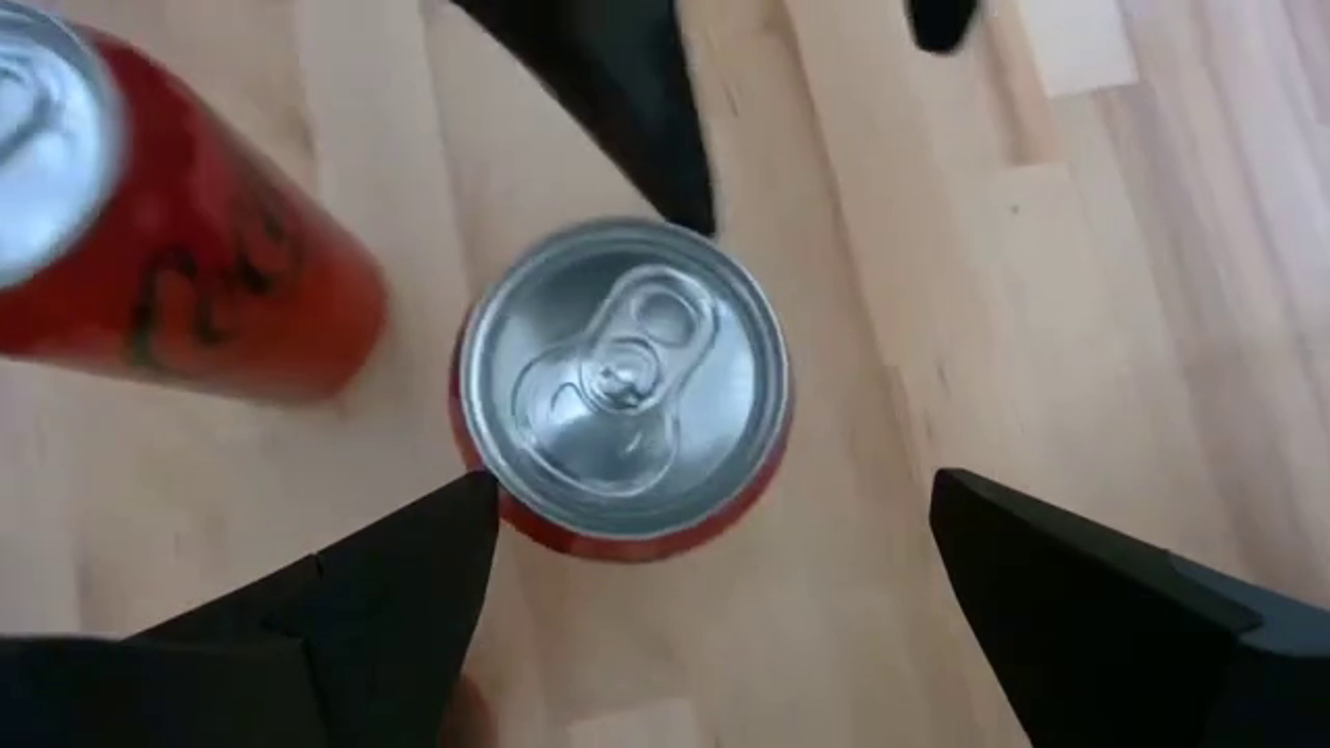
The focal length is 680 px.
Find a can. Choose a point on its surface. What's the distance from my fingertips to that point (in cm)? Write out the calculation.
Where the fingertips would meet: pixel (723, 493), depth: about 10.9 cm
Can: pixel (188, 281), depth: about 12.7 cm
Ahead = object depth - fingertip depth = 12.7 - 10.9 = 1.8 cm
Right of the fingertips: about -10.0 cm
Down from the fingertips: about -3.7 cm
Straight-line distance = sqrt(ahead^2 + right^2 + down^2) = sqrt(1.8^2 + (-10.0)^2 + (-3.7)^2) = 10.8 cm
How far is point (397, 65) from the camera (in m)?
0.247
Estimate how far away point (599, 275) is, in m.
0.113
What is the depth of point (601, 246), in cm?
11.4
